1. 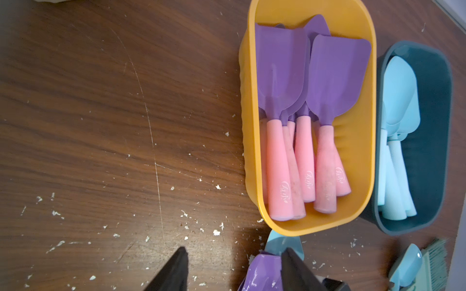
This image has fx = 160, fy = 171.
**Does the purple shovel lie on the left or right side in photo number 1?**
right

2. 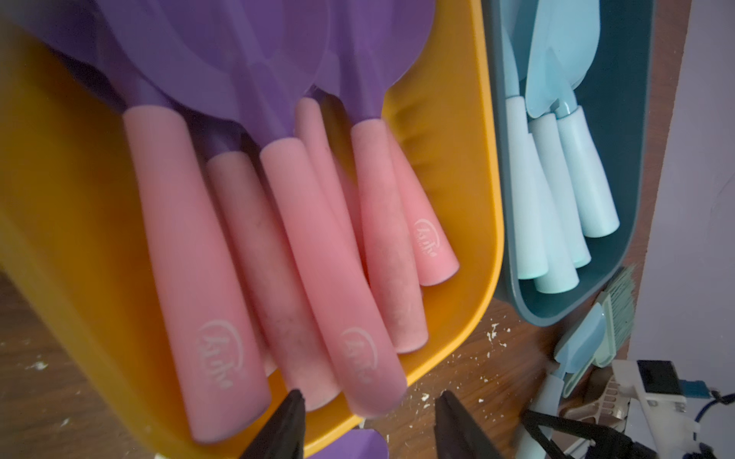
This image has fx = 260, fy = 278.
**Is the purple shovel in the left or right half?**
left

